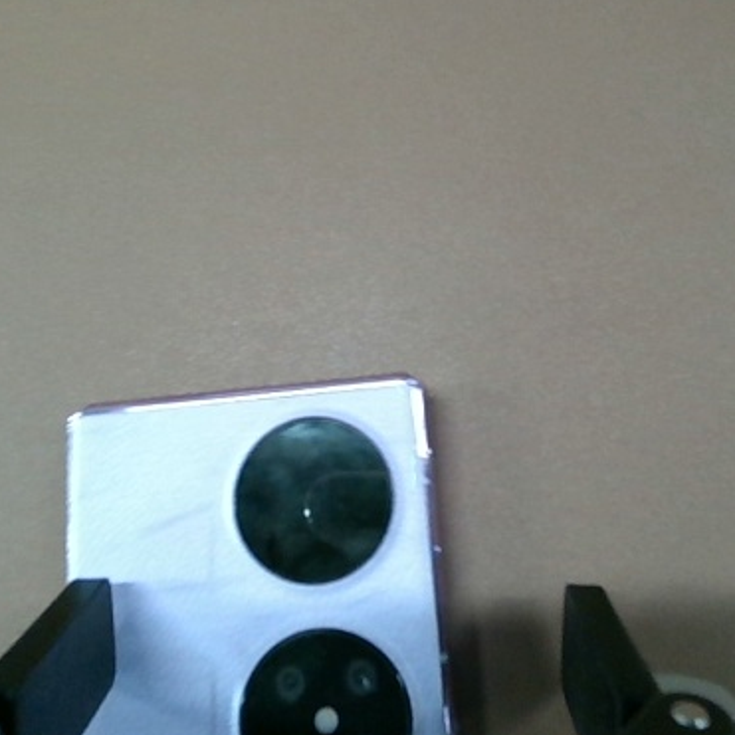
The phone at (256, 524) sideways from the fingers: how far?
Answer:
left by 17 mm
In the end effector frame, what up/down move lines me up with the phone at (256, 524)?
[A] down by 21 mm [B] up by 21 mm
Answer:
B
